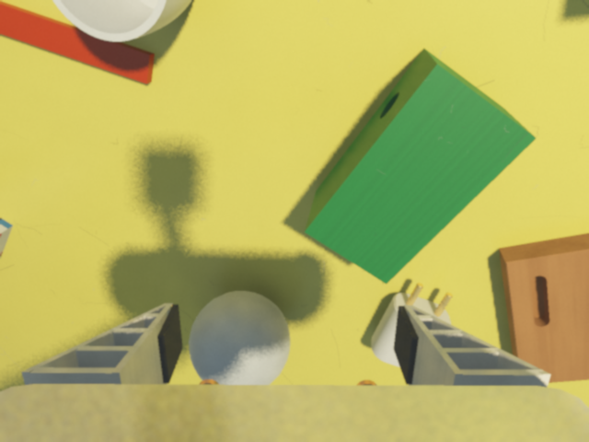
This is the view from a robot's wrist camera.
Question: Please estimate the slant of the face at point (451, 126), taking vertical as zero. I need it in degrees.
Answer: roughly 90 degrees

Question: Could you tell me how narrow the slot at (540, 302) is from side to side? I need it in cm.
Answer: roughly 0.8cm

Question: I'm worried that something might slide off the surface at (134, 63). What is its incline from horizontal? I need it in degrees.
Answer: roughly 0 degrees

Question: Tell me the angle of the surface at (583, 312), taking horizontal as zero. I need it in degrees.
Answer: roughly 0 degrees

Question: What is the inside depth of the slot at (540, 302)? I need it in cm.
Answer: roughly 0.8cm

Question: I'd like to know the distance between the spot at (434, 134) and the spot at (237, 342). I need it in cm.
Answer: roughly 15.8cm

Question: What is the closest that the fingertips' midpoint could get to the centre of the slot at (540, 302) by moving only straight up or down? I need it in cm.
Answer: roughly 14.5cm

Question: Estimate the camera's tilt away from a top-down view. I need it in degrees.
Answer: roughly 31 degrees

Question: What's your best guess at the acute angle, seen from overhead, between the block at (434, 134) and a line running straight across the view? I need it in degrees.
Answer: roughly 58 degrees

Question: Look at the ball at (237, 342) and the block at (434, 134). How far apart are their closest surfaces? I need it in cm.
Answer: roughly 7.4cm

